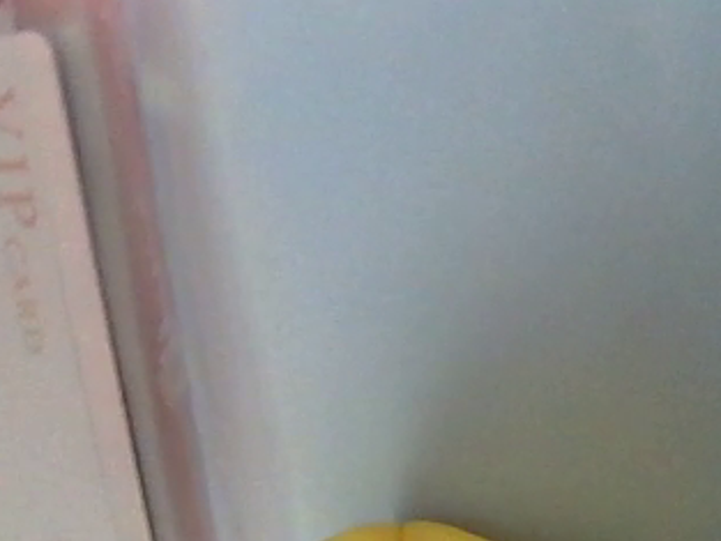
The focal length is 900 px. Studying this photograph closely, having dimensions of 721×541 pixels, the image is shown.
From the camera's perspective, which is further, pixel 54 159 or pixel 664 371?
pixel 54 159

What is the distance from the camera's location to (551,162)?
0.07 metres

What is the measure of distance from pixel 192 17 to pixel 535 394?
0.05 metres

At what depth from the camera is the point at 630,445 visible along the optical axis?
79mm

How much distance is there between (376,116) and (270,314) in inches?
1.01

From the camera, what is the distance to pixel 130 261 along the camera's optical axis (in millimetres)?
103

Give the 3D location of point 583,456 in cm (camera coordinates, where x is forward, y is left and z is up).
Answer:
(8.2, -2.0, -1.7)

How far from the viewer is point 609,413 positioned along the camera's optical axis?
0.260 feet

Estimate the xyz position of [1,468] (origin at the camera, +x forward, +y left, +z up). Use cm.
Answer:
(12.5, 4.8, -2.7)

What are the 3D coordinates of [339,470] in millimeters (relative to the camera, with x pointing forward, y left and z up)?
(97, 2, -21)

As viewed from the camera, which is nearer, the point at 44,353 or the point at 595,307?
the point at 595,307

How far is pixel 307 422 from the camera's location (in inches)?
3.83

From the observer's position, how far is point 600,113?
71 mm

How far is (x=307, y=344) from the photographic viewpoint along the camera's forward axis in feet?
0.31

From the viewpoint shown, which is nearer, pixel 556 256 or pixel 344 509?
pixel 556 256

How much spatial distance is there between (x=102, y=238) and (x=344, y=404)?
0.112 feet

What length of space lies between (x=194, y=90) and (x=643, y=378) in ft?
0.17

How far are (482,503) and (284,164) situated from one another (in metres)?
0.04

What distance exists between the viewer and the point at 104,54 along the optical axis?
9.7cm

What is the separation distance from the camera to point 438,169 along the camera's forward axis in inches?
3.14

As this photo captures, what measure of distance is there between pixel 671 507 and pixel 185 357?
0.180 ft
